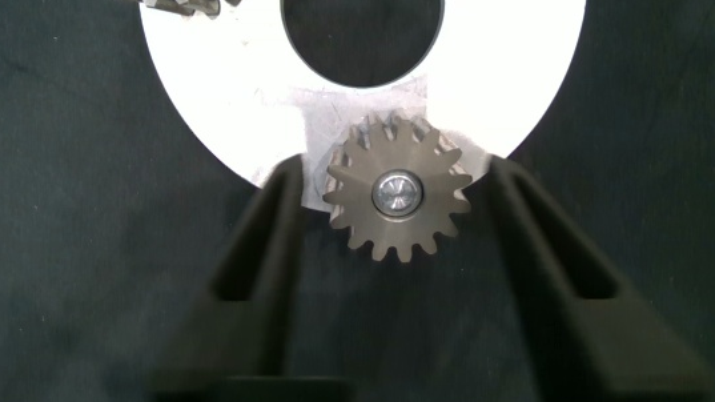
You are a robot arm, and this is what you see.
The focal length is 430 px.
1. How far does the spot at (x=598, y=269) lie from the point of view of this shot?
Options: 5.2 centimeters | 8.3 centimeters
8.3 centimeters
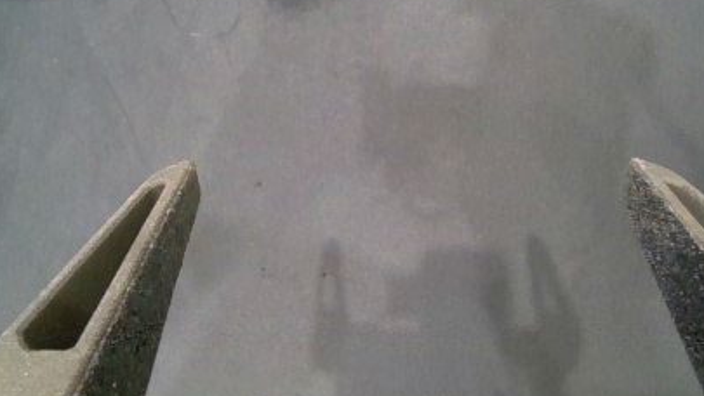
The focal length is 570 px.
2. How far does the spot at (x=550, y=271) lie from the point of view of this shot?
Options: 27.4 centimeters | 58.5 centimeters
27.4 centimeters
